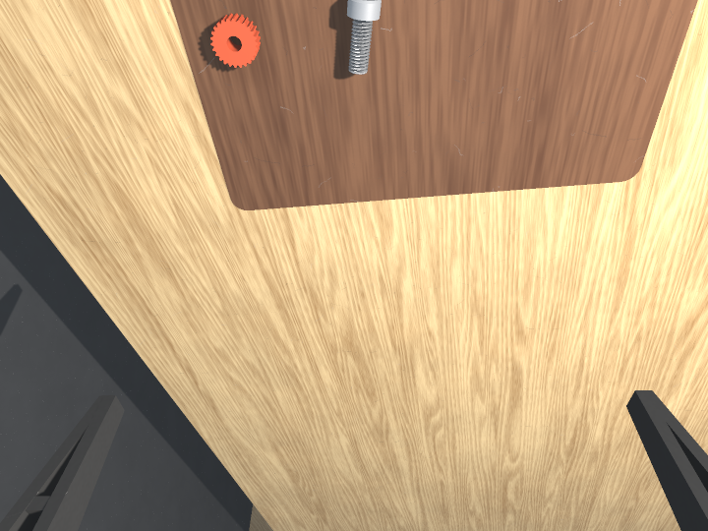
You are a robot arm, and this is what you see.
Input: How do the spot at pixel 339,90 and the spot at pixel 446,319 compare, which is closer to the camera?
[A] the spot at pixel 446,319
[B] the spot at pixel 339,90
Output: B
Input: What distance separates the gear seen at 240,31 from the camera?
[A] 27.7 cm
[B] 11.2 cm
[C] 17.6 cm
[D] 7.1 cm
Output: A
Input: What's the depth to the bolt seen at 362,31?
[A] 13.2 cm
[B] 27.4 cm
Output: B
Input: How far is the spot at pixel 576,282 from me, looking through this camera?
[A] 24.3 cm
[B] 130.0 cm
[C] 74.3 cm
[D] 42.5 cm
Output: D
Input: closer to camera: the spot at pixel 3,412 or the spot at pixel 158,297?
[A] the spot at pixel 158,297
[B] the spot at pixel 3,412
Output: A
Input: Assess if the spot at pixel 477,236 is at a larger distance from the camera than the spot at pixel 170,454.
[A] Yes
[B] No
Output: B
